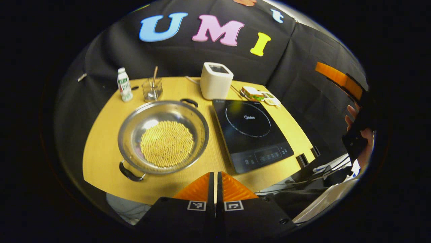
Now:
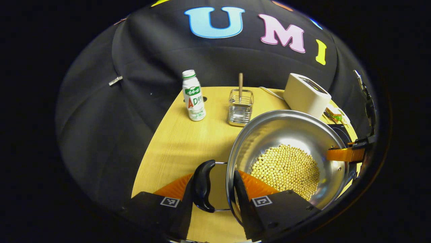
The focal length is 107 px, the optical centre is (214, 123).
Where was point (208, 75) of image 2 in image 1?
[147, 70]
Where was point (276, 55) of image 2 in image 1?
[205, 50]
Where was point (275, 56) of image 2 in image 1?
[203, 51]
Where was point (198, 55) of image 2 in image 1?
[140, 54]
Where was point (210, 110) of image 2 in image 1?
[138, 94]
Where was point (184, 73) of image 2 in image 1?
[118, 70]
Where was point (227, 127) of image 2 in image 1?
[142, 104]
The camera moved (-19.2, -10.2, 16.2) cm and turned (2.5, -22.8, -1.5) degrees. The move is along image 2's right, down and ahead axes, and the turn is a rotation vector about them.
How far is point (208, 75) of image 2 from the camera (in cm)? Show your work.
In image 1: (147, 70)
Lens distortion: too large to triangulate
Depth ≈ 59.4 cm
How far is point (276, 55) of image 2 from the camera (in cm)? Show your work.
In image 1: (205, 50)
Lens distortion: too large to triangulate
Depth ≈ 45.5 cm
